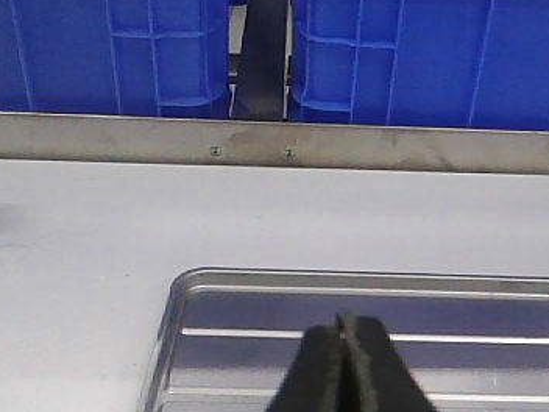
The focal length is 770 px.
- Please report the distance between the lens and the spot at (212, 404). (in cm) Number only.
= 36.9
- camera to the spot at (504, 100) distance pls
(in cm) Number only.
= 57.2
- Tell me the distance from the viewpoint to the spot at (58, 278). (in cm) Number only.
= 46.0
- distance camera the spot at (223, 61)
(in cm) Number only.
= 59.1
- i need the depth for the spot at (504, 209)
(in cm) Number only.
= 54.0
